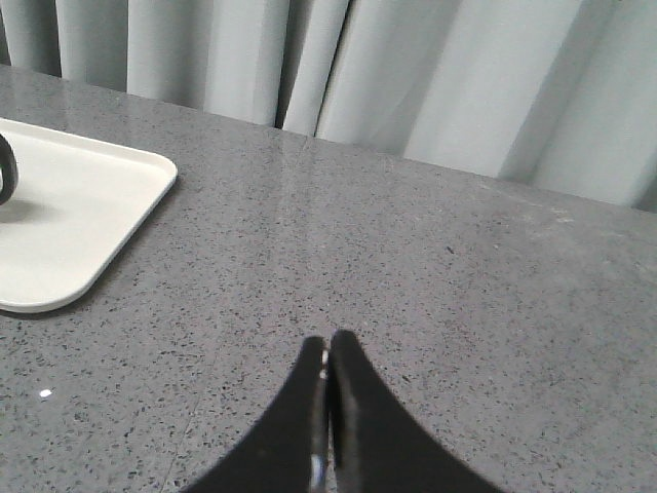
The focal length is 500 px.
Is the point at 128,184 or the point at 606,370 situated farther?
the point at 128,184

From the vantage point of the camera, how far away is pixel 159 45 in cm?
60.8

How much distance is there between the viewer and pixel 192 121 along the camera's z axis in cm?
60.7

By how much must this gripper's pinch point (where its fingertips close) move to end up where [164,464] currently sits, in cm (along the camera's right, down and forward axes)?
(-8.4, 8.3, 13.6)

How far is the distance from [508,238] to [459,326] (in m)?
0.17

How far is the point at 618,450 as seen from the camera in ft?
1.02

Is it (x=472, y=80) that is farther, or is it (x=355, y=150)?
(x=355, y=150)

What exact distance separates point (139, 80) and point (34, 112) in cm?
13.1

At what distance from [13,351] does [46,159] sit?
0.24 meters

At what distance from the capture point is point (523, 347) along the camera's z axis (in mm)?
376

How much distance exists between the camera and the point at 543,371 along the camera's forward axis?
358 millimetres

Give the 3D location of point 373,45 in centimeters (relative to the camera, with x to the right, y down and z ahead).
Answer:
(4.6, -21.2, 56.4)

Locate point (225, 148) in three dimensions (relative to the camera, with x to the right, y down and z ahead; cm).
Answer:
(-12.0, -9.8, 56.5)

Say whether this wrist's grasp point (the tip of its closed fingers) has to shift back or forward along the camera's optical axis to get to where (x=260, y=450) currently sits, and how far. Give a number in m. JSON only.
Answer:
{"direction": "back", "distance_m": 0.046}

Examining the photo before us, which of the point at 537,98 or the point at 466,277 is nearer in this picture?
the point at 466,277

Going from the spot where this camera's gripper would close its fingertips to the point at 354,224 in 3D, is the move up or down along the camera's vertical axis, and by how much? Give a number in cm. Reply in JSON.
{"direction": "up", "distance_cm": 4.2}

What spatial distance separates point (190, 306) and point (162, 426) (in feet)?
0.31

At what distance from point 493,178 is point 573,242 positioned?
5.51 inches

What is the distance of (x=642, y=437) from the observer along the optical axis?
324 mm

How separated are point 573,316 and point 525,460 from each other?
0.543ft

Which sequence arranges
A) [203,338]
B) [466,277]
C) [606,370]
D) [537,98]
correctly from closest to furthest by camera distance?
[203,338]
[606,370]
[466,277]
[537,98]

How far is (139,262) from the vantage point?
14.83 inches

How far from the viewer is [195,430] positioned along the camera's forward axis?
0.27 meters

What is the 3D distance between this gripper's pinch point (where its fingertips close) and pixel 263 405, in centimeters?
19.2

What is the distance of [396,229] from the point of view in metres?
0.49

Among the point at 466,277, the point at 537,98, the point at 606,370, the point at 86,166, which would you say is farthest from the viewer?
the point at 537,98

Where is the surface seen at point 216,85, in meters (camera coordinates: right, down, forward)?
(-0.145, -0.187, 0.631)
